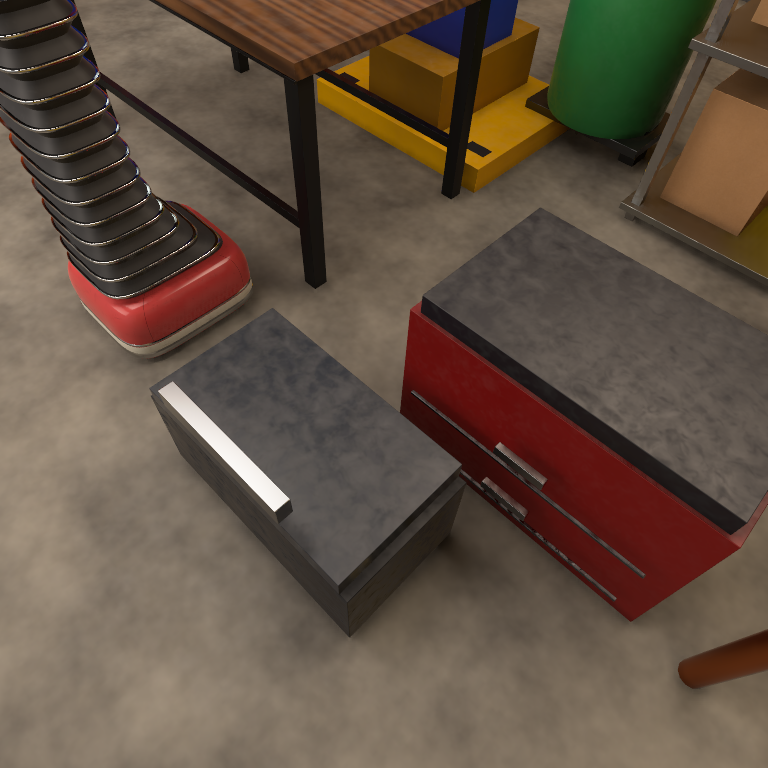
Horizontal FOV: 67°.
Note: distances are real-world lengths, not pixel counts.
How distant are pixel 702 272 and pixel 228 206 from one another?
1.982 meters

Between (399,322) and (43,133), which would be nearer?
(43,133)

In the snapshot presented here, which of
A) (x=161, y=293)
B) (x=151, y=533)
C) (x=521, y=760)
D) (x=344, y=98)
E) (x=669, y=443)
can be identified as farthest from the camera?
(x=344, y=98)

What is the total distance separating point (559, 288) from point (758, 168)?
1.360m

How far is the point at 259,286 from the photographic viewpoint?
7.277ft

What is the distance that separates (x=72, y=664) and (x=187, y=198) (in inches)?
72.63

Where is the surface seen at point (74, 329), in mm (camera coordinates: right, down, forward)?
(-1099, -194, 2064)

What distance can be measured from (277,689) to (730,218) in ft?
7.739

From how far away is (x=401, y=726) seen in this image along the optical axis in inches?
54.40

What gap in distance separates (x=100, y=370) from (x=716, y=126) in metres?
2.399

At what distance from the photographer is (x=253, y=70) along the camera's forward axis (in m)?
3.178

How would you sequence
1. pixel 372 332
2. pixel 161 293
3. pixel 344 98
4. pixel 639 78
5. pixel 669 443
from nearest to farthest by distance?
1. pixel 669 443
2. pixel 161 293
3. pixel 372 332
4. pixel 639 78
5. pixel 344 98

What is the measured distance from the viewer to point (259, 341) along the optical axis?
156.9cm

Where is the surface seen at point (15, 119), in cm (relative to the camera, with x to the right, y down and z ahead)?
(-87.3, -62.6, 137.6)

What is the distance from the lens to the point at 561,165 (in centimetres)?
274.9

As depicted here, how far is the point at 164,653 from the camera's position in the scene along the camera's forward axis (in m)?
1.458

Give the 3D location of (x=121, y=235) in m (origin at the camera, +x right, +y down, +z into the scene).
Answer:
(-0.747, -0.422, 1.653)

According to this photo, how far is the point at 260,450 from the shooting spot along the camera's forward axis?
1374 millimetres

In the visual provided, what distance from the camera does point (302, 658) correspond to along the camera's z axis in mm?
1461

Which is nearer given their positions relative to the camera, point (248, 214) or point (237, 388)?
point (237, 388)

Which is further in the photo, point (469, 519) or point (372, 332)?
point (372, 332)

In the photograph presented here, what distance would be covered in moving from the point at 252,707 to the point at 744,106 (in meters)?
2.484

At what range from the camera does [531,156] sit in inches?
109.62
